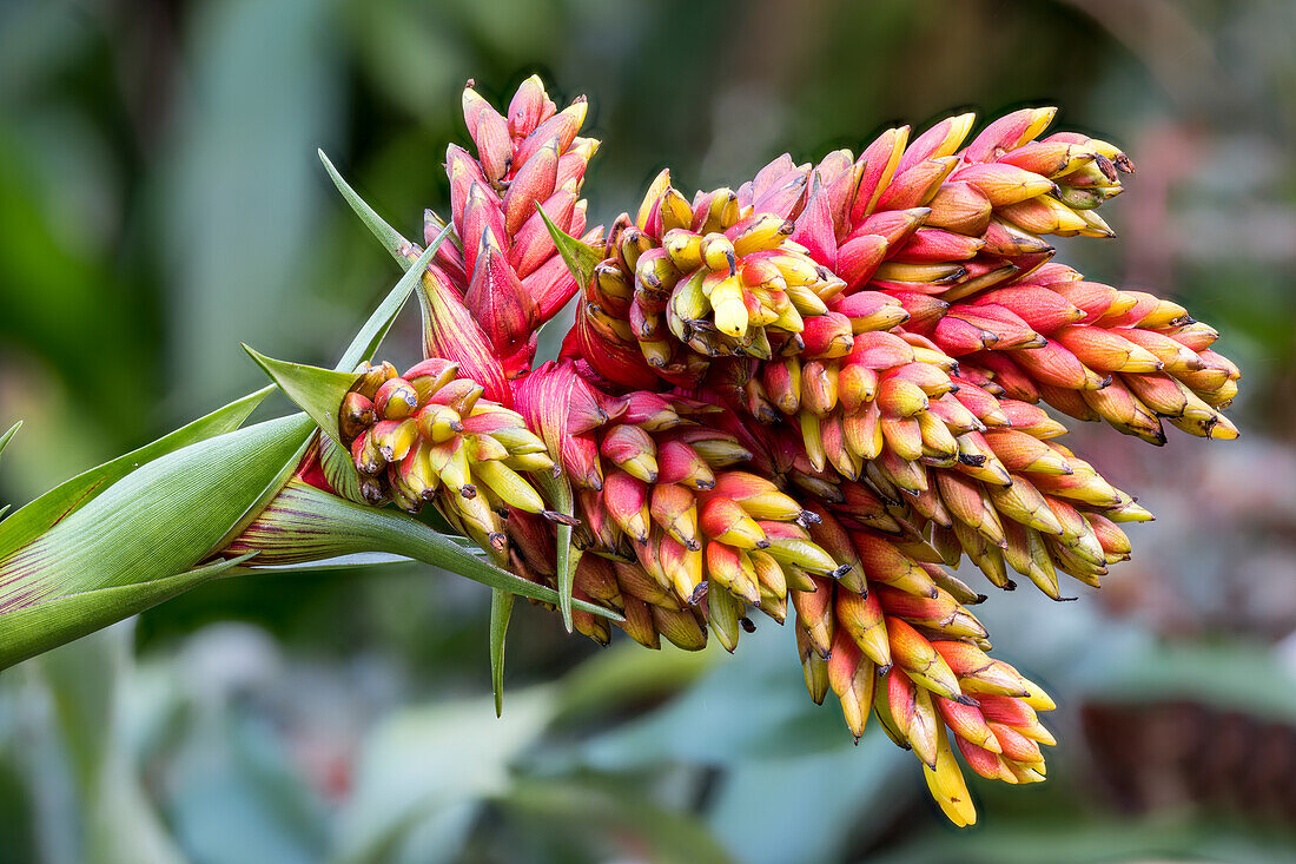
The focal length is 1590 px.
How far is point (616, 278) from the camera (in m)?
0.32
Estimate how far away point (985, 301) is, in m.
0.34
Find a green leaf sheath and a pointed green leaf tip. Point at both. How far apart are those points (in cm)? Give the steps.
Green leaf sheath: pixel (368, 531), depth ≈ 32.6 cm
Pointed green leaf tip: pixel (562, 540), depth ≈ 31.3 cm
Offset across the image ≈ 4.1 cm
Depth offset = 32.6 − 31.3 = 1.3 cm
Total distance = √(offset across the image² + depth offset²) = √(4.1² + 1.3²) = 4.3 cm
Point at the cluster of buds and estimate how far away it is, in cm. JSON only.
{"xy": [795, 403], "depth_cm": 31.2}
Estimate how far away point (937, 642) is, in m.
0.34
